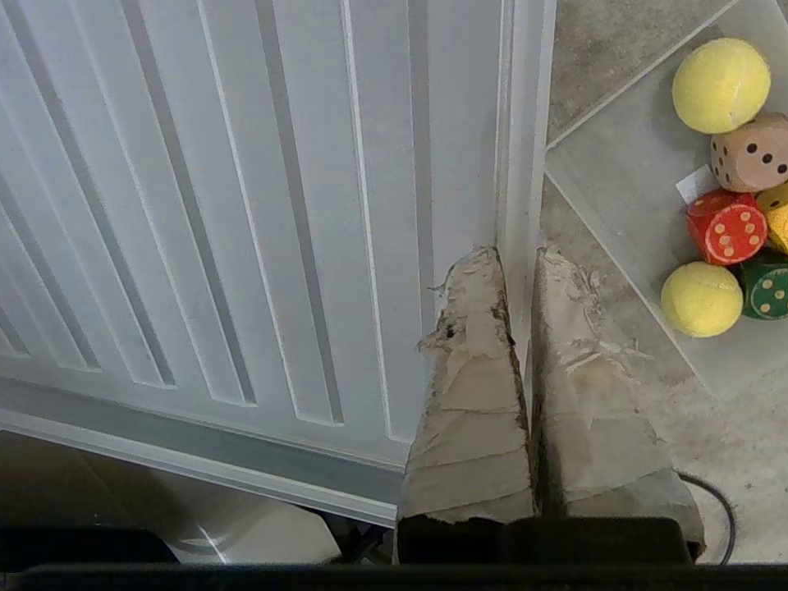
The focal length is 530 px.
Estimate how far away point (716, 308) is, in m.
0.424
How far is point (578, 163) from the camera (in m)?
0.448
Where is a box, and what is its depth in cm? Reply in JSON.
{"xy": [627, 153], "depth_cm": 44.3}
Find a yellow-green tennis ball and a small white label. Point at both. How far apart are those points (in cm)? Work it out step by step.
Yellow-green tennis ball: at (721, 80), depth ≈ 35.3 cm
Small white label: at (696, 183), depth ≈ 45.0 cm
Difference in the image plane ≈ 5.3 cm
Depth difference = 45.0 − 35.3 = 9.7 cm
Total distance = √(difference in the image plane² + depth difference²) = √(5.3² + 9.7²) = 11.1 cm
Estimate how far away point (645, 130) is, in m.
0.434
